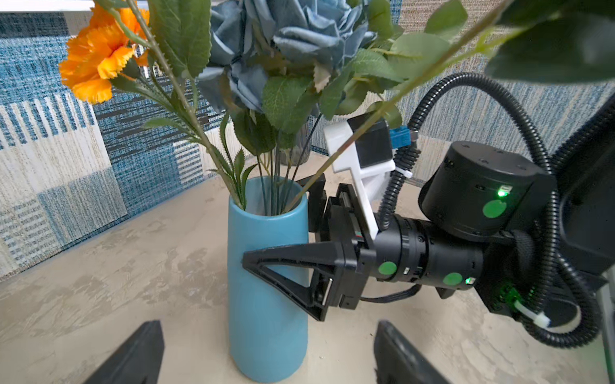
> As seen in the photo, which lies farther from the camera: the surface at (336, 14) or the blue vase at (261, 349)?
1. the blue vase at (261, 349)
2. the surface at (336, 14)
1
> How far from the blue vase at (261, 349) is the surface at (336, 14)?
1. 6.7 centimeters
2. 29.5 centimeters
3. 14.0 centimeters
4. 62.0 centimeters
2
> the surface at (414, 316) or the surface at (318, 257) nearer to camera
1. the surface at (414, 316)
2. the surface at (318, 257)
2
